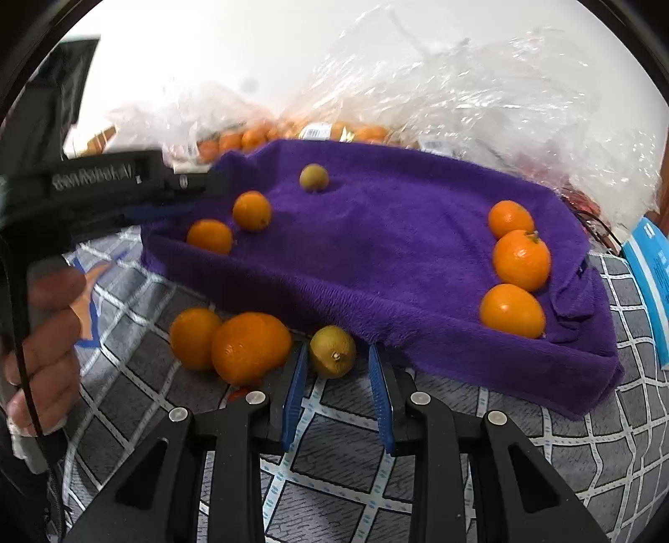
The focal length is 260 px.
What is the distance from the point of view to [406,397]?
0.078m

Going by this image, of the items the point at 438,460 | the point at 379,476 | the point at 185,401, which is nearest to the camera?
the point at 438,460

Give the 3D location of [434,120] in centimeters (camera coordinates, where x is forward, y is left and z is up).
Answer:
(23.8, -10.9, 18.8)

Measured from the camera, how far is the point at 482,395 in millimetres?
110

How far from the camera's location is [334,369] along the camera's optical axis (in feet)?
0.360

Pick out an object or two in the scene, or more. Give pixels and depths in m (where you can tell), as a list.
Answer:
- grey checked cloth (571,459)
- purple towel (376,251): 0.181 m

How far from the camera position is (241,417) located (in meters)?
0.065

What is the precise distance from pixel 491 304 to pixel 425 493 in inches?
4.32

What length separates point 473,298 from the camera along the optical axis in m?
0.147

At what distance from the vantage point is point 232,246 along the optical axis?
0.629 feet

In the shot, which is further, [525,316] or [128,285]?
[128,285]

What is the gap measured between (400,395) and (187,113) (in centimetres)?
38.3

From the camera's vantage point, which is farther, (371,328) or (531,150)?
(531,150)

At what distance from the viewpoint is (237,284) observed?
0.136 m

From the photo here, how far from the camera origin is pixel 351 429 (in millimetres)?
107

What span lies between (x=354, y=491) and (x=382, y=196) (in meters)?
0.229

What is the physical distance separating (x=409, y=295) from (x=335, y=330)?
5.9 cm

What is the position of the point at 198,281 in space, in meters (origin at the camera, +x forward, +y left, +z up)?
(0.152, 0.092, 0.002)
